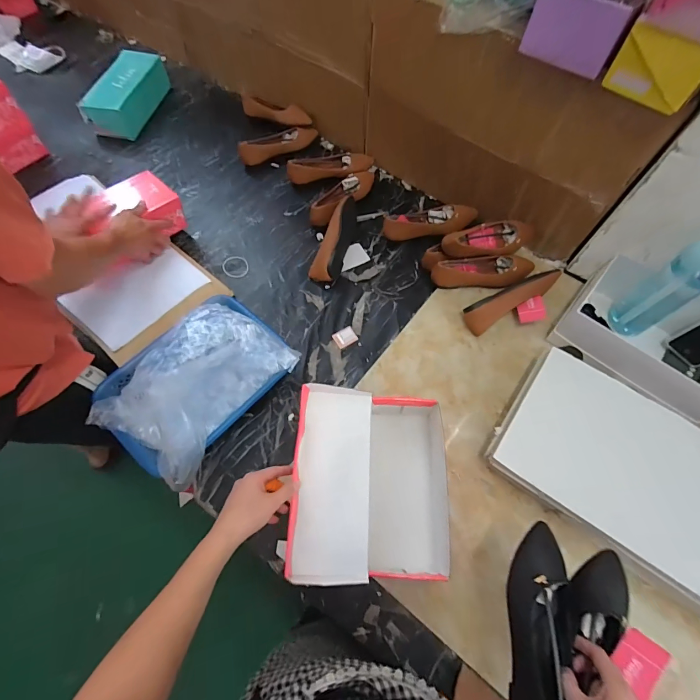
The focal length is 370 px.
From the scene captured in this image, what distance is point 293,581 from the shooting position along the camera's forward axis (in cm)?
50.7

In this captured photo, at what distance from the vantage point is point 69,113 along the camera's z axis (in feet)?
3.797

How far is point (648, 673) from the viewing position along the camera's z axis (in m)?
0.450

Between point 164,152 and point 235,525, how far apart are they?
42.78 inches

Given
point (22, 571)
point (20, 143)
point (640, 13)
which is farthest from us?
point (22, 571)

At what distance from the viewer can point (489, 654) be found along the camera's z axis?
0.579 m

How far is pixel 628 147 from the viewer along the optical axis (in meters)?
0.657

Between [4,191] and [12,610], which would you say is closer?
[4,191]

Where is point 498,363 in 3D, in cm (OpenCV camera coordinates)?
(32.2, 2.9, 80.3)

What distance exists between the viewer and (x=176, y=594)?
1.269 ft

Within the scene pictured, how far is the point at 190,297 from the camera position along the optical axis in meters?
0.841

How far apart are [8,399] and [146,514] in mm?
403

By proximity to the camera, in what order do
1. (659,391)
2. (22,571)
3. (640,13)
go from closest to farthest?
(640,13)
(659,391)
(22,571)

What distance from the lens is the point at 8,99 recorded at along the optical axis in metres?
0.952

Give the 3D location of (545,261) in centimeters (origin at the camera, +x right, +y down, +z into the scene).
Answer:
(48.4, -21.8, 91.9)

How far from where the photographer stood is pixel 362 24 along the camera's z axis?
0.797 m

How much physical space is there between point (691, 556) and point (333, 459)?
0.601 meters

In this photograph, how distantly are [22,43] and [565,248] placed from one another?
1881 millimetres

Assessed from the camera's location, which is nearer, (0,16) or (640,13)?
(640,13)

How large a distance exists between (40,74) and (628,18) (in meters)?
1.673

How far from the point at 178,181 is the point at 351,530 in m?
1.015

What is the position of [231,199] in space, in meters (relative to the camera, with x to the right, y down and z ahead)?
(-0.324, -0.414, 1.015)
